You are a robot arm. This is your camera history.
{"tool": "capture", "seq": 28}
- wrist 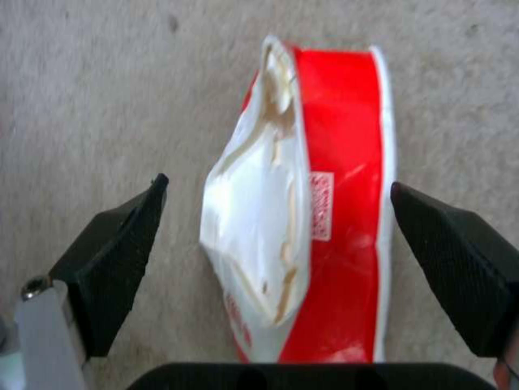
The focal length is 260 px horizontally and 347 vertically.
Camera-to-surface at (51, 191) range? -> 0.184m
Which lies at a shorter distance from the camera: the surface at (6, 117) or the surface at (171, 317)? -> the surface at (171, 317)
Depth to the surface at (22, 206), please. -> 0.183m
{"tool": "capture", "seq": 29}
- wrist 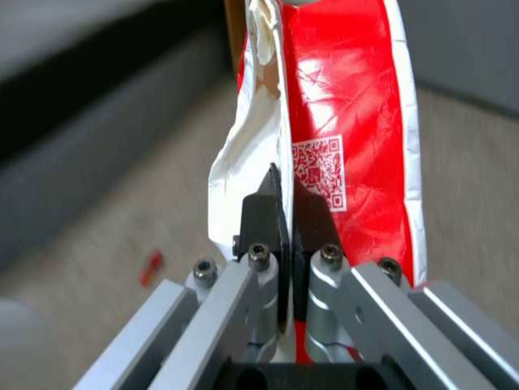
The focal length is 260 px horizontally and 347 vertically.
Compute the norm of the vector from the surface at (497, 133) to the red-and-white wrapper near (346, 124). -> 0.834m
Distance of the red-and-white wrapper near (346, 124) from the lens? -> 0.148m
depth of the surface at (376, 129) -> 0.145m
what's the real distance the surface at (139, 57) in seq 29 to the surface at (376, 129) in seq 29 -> 0.751m
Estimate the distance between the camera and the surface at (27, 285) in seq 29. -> 0.641m
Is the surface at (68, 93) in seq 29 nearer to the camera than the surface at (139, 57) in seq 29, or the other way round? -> the surface at (68, 93) in seq 29
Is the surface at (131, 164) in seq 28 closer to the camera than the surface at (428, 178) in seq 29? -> yep
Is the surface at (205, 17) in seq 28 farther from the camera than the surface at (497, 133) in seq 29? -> nope
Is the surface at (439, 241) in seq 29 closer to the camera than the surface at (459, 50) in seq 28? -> nope
